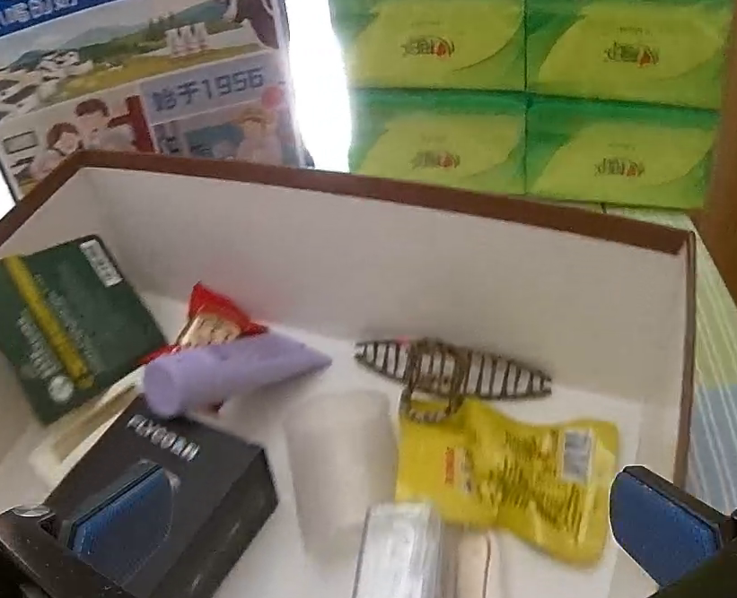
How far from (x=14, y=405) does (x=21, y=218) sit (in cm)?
11.1

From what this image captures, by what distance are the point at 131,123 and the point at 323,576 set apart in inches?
12.52

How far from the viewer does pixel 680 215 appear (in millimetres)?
450

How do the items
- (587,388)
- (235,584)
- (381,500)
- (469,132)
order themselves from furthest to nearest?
(469,132) → (587,388) → (381,500) → (235,584)

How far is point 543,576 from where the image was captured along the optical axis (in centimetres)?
27.8

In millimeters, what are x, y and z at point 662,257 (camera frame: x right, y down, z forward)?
(126, -18, 270)

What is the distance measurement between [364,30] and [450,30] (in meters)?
0.058

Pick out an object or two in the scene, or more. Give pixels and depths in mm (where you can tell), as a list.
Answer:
- purple tube (223, 376): 323 mm
- black case (179, 497)

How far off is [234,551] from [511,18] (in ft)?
1.139

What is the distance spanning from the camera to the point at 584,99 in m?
0.414

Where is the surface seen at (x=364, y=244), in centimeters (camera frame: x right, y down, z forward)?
(-0.2, -2.7, 33.7)

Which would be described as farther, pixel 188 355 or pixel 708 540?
pixel 188 355

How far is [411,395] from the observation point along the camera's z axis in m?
0.336

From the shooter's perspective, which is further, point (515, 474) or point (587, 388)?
point (587, 388)

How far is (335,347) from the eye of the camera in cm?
39.5

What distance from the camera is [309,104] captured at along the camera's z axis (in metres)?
0.467

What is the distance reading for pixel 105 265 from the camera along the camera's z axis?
1.305 ft

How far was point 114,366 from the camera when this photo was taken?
14.24 inches
